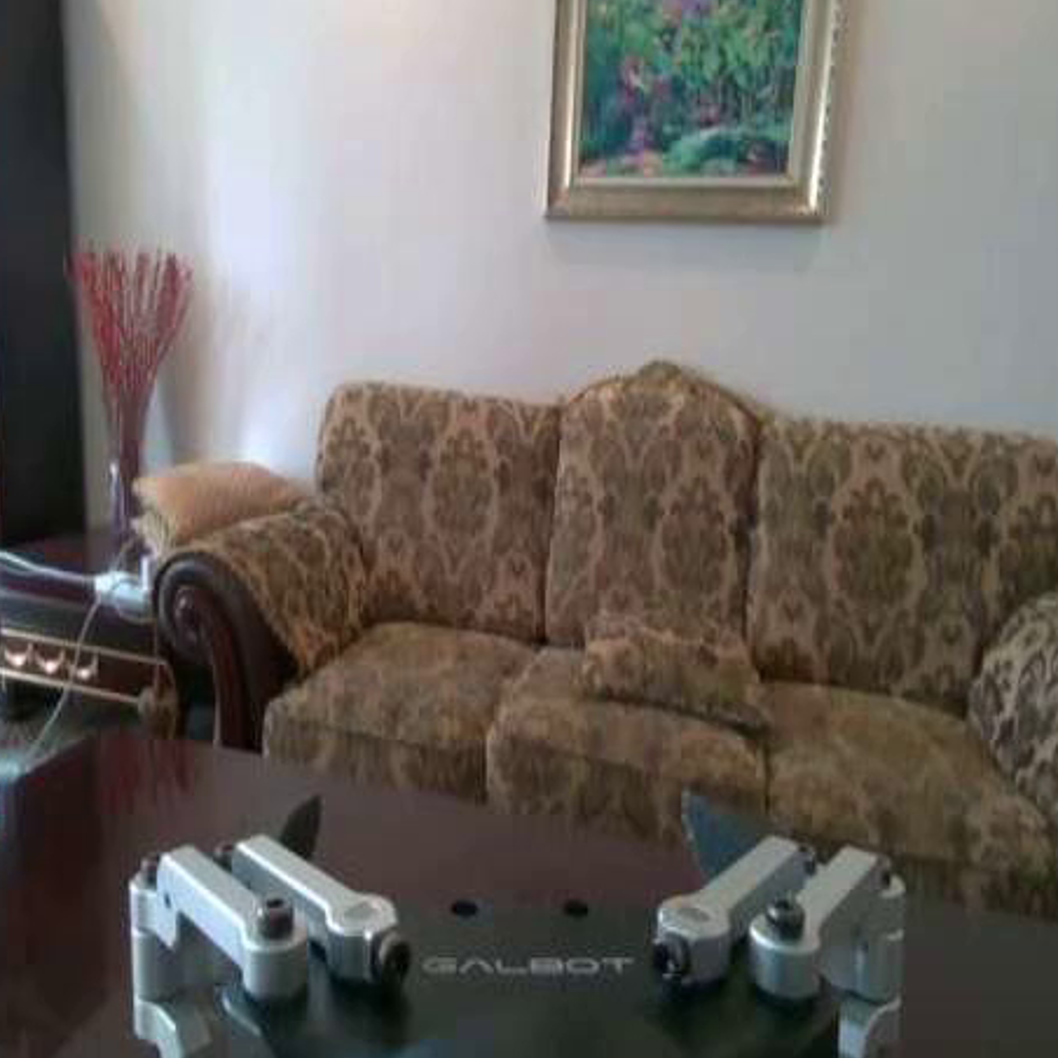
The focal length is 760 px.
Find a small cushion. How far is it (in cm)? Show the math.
Pixel: (193, 499)
Opposite edges: (135, 520), (273, 473)
Span in the image = sqrt((273 - 135)^2 + (520 - 473)^2) = 146 px
Physical span: about 44.8 cm
Depth = focal length * physical span / span in the image = 760 * 44.8 / 146 = 233.2 cm
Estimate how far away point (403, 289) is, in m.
2.536
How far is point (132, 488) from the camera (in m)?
2.677
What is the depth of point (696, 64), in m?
2.199
